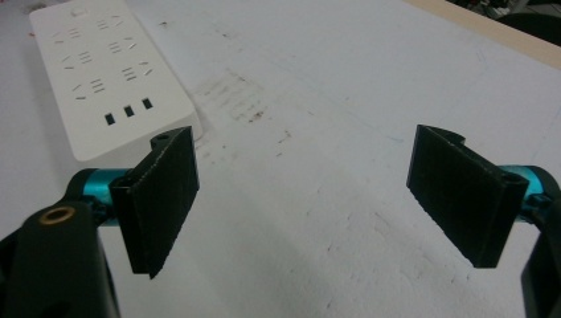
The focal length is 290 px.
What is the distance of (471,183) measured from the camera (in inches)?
3.18

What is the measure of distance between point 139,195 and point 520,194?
0.315ft

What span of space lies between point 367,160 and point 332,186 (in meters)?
0.037

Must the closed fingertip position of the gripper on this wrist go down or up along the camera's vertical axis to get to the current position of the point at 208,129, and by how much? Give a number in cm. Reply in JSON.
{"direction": "up", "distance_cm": 3.1}

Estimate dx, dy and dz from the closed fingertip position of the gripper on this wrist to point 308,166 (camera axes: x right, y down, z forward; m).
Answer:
(0.013, -0.001, 0.108)

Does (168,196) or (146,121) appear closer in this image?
(168,196)

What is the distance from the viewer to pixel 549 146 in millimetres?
233

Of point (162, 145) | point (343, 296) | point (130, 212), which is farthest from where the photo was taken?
point (343, 296)

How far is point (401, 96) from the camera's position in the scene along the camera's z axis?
0.263 metres

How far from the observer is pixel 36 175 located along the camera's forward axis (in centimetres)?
21.4

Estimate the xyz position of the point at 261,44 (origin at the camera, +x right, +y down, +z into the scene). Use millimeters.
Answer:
(-20, -121, 305)

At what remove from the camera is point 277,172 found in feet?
0.709

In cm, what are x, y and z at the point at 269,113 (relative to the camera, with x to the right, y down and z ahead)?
(-0.9, -3.9, 25.0)

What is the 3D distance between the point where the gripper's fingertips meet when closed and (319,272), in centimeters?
9.2

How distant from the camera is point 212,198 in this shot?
8.04 inches

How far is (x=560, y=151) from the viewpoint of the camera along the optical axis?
22.9 centimetres

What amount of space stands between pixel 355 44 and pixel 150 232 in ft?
0.961

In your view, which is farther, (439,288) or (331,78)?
(331,78)

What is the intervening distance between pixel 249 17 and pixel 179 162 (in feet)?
0.943

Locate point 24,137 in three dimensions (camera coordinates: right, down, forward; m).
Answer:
(-0.209, -0.018, 0.234)

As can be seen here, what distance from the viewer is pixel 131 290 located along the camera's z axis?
0.170m

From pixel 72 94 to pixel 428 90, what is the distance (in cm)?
30.2

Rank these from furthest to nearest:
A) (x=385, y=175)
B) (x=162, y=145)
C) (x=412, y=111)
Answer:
1. (x=412, y=111)
2. (x=385, y=175)
3. (x=162, y=145)

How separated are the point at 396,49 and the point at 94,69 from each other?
0.941 feet

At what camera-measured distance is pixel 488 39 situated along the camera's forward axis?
31.4 centimetres

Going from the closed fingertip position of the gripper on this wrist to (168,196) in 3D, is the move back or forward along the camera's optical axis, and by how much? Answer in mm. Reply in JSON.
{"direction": "back", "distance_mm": 23}
